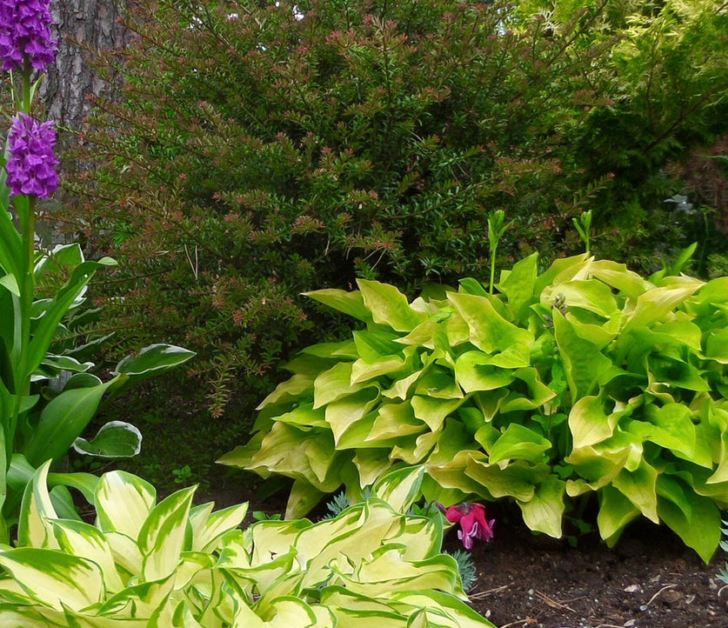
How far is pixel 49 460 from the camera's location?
220 cm

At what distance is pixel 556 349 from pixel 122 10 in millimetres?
2826

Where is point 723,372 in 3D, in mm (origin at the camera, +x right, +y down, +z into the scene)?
(1091, 178, 2712)

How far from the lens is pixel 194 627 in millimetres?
1560

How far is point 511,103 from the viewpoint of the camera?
3.21 m

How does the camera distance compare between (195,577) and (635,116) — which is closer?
(195,577)

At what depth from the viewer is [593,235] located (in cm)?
371

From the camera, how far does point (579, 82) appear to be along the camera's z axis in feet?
11.2

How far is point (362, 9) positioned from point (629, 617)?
2261mm

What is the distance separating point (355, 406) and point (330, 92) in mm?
1051

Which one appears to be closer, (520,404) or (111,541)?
(111,541)

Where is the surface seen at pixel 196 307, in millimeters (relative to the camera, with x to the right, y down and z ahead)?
(-560, -22, 2991)

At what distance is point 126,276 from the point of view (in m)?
3.17

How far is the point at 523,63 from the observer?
3.20 meters

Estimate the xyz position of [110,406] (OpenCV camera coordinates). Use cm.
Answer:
(-96, 35, 341)

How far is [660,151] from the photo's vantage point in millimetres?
4046

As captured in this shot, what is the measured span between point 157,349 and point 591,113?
2.06 m

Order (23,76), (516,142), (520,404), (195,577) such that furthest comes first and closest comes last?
(516,142), (520,404), (23,76), (195,577)

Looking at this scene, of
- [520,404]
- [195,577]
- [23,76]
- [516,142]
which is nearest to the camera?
[195,577]

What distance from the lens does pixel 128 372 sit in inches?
107

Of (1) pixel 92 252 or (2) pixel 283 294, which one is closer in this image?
(2) pixel 283 294

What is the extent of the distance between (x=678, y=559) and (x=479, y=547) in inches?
22.2

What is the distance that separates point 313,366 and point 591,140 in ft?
5.75
